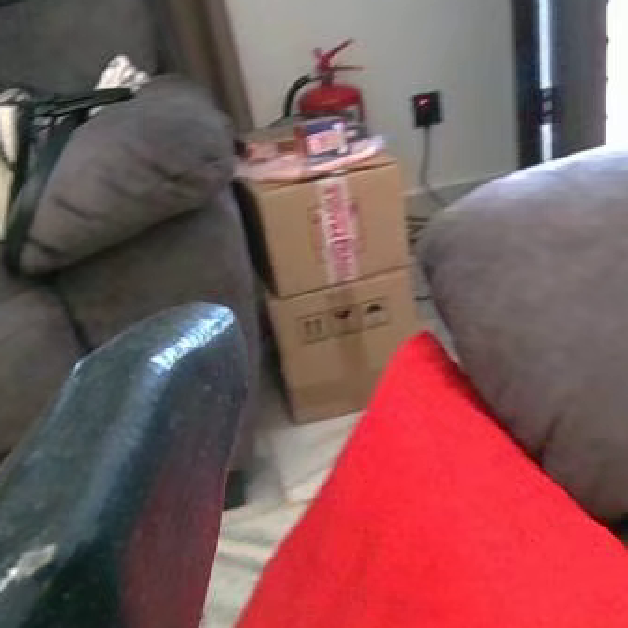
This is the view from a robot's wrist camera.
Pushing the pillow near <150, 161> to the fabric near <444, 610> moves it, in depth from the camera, closer
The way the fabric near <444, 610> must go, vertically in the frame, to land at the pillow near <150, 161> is up.
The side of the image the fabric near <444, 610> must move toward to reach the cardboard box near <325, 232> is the left.
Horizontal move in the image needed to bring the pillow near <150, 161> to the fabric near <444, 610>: right.
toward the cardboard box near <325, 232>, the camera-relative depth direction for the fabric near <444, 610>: farther
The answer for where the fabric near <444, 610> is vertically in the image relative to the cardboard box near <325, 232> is down.
